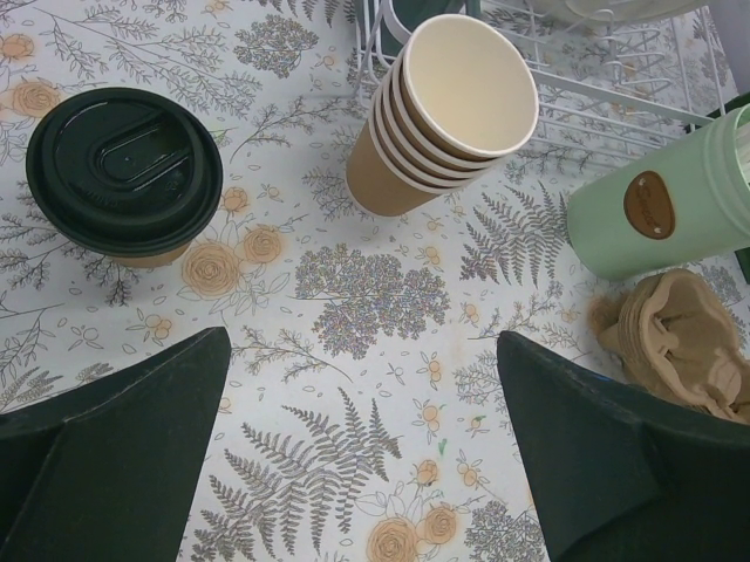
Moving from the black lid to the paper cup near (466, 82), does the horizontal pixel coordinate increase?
Yes
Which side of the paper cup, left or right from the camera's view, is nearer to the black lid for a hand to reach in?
Left
